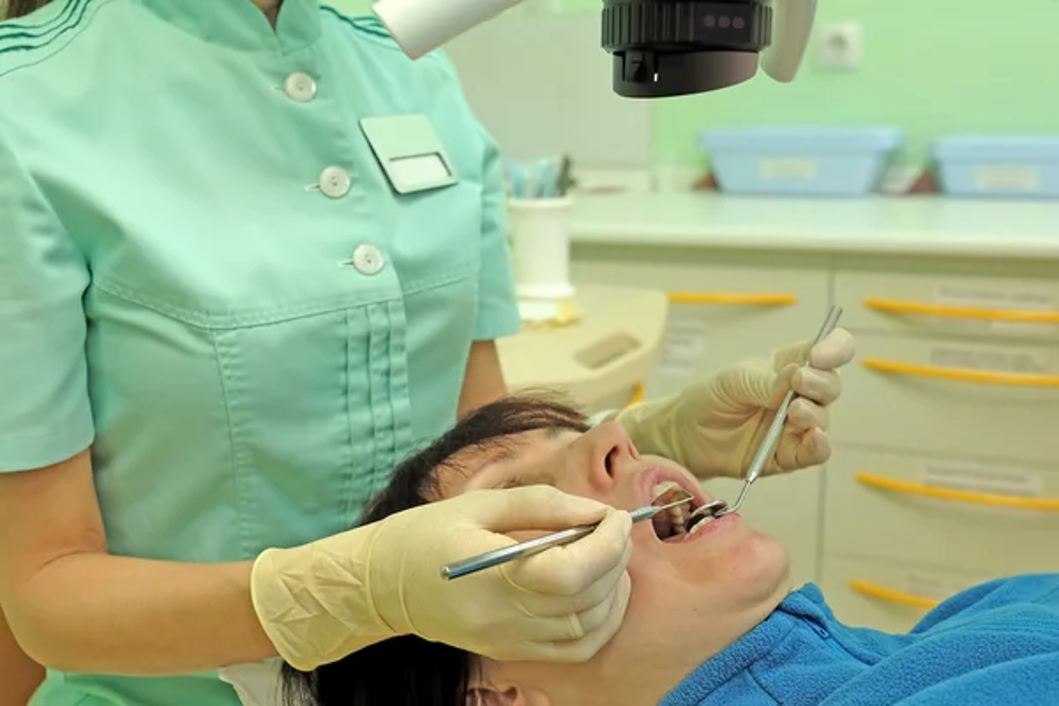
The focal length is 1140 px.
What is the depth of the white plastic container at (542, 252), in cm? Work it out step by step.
Edge pixels: (539, 198), (546, 322)
Real size ≈ 19.8 cm
Apparent size = √((546 - 539)² + (322 - 198)²) = 124 px
Distance from the camera = focal length × real size / apparent size = 1140 × 19.8 / 124 = 182.0 cm
